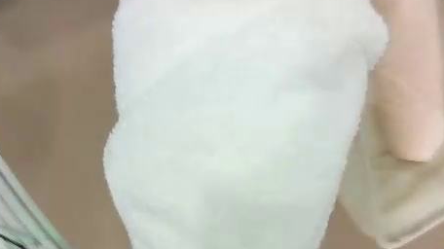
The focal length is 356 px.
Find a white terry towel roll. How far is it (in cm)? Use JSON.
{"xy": [240, 147], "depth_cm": 7.8}
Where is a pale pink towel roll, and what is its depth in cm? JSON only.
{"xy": [405, 69], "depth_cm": 29.6}
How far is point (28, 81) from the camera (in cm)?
29.4
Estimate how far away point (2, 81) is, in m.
0.288
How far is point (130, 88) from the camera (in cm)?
8.3
